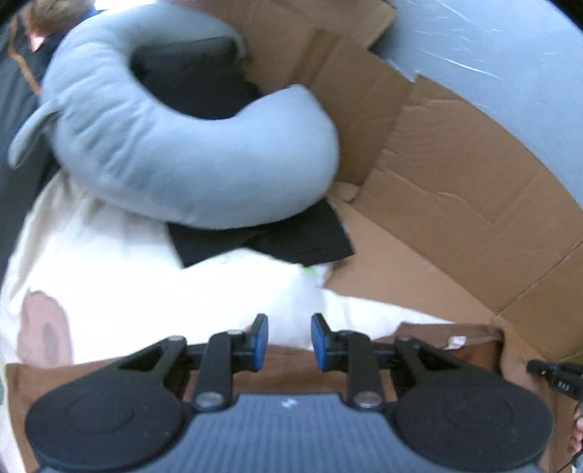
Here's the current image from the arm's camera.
Q: Work out which of point [502, 201] and point [447, 271] is closer to the camera.
A: point [502, 201]
Q: how far is it point [158, 228] to point [473, 140]
I need it in inches.
A: approx. 12.8 inches
Q: Distance of point [473, 140] from the lens, in inches?
A: approx. 8.8 inches
Q: How far does point [488, 162] sit from point [368, 149], in inches?
A: approx. 6.1 inches
Q: What's the 3D distance point [490, 271] to point [447, 271], in inches?
A: approx. 2.7 inches
Q: Find how much deeper point [368, 149] is than point [488, 162] in this image. I need it in inches.
A: approx. 3.8 inches
Q: Along the viewing direction, how far away is point [490, 271], in inches?
A: approx. 10.7 inches
